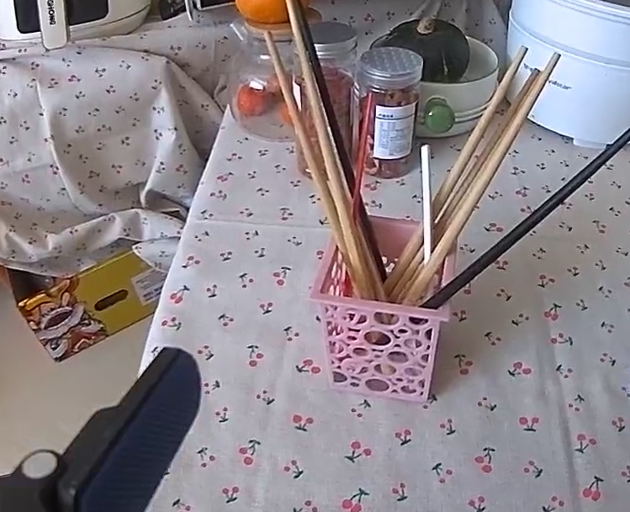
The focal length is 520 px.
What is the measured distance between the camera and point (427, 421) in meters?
0.328

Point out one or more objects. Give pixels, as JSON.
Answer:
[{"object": "leaning black chopstick", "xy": [534, 219]}]

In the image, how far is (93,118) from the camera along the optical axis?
23.45 inches

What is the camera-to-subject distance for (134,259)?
72.8cm

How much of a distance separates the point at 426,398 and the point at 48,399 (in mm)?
627

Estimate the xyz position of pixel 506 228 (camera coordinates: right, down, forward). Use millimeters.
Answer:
(176, -25, 455)

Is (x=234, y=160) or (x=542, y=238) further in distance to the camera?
(x=234, y=160)

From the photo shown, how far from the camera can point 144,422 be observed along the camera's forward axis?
91 millimetres

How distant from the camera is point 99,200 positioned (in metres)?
0.676

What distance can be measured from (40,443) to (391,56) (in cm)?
69.8

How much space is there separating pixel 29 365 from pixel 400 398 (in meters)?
0.676

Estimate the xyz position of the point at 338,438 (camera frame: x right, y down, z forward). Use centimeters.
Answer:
(1.2, 12.0, 32.6)

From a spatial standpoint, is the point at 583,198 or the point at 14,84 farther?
the point at 14,84

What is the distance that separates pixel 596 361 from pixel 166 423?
13.62 inches

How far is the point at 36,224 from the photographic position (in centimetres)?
65.2

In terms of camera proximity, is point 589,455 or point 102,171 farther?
point 102,171

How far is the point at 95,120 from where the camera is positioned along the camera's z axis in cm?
59.9

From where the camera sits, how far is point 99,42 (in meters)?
0.579
